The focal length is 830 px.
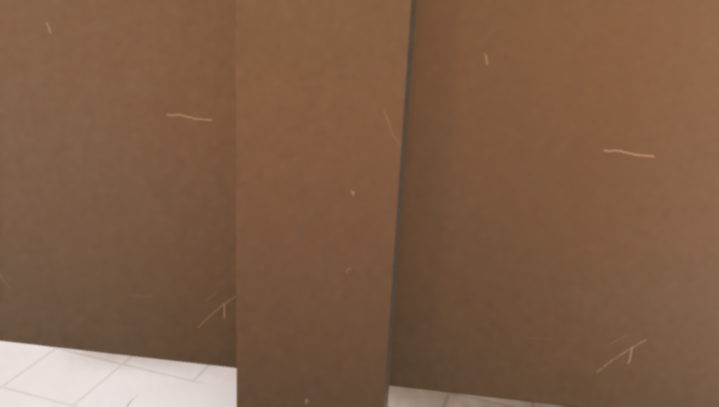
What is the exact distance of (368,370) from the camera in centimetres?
29.8

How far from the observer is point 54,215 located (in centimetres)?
32.4

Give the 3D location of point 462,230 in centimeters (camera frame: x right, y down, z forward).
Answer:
(3.8, 1.0, 30.4)

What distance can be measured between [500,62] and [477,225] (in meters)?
0.060

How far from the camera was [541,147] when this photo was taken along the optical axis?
290 mm

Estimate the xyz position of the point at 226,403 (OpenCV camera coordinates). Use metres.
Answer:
(-0.068, 0.103, 0.429)

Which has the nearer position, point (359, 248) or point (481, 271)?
point (359, 248)

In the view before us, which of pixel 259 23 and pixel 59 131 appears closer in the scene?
pixel 259 23

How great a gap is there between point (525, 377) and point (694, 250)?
7.9 cm

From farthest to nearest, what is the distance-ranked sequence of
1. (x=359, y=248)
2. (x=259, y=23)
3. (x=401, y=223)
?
(x=401, y=223)
(x=359, y=248)
(x=259, y=23)

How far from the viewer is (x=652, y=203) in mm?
291

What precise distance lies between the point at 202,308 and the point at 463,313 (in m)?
0.103

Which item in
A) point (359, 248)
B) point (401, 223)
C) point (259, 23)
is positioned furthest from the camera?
point (401, 223)

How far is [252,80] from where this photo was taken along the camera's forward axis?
26.8cm

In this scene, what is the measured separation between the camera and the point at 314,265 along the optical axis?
287 mm

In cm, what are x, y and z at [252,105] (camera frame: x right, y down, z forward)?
(-3.5, -3.2, 27.1)

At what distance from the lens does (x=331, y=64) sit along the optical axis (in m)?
0.263

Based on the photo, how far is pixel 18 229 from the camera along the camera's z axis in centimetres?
32.9

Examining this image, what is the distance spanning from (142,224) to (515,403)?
242 mm

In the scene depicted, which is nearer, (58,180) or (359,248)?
(359,248)

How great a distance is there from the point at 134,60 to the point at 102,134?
0.104 feet

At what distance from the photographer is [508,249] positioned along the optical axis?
0.304m

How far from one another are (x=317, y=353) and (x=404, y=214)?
0.194 ft
